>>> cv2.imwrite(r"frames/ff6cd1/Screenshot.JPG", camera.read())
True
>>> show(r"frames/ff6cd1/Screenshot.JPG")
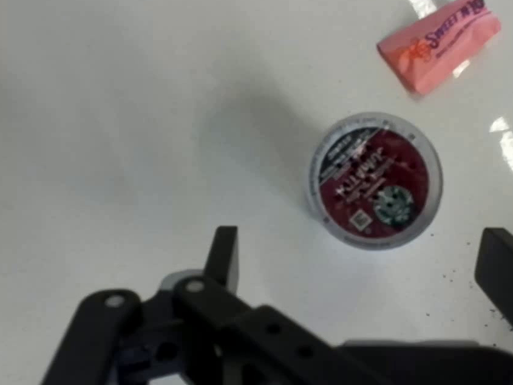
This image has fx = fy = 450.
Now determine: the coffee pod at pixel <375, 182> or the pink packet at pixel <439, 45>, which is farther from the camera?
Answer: the pink packet
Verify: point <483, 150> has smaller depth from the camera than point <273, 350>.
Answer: no
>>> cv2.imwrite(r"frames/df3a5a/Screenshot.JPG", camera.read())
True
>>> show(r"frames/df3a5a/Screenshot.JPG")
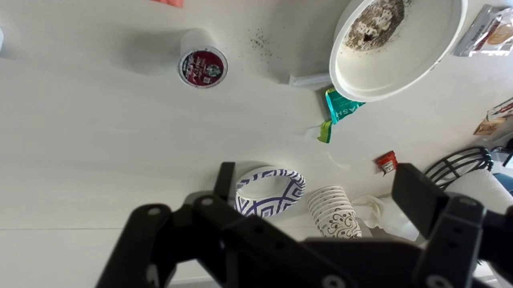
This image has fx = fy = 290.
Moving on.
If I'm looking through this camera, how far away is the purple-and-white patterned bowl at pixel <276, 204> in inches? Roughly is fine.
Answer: 23 inches
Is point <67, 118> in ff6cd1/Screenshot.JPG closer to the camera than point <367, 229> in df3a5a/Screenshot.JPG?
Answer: yes
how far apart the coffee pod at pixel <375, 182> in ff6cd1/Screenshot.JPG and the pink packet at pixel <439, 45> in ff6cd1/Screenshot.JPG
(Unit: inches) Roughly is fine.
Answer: 3 inches
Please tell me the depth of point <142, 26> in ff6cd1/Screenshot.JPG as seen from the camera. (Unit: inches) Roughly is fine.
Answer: 9 inches
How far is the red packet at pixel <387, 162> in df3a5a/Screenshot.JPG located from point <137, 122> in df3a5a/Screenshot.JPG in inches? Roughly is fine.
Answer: 18 inches
